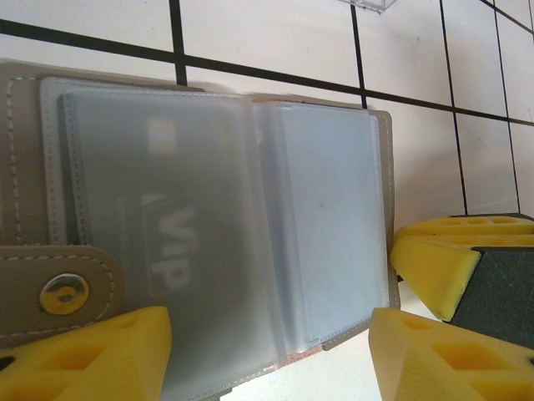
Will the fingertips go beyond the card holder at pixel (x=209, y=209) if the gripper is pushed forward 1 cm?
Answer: no
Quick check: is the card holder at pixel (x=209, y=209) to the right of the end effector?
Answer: no
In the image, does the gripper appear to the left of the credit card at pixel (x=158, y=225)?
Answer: no
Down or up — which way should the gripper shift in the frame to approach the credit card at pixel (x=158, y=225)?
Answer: up
